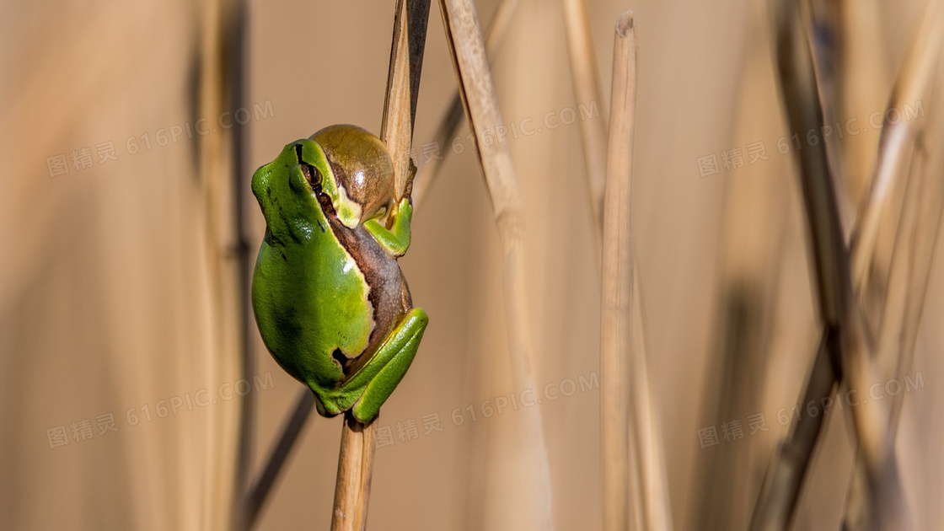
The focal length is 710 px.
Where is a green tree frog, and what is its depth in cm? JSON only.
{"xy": [337, 270], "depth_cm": 10.2}
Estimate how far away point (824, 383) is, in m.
0.139
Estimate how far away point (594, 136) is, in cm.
12.6
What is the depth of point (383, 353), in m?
0.105
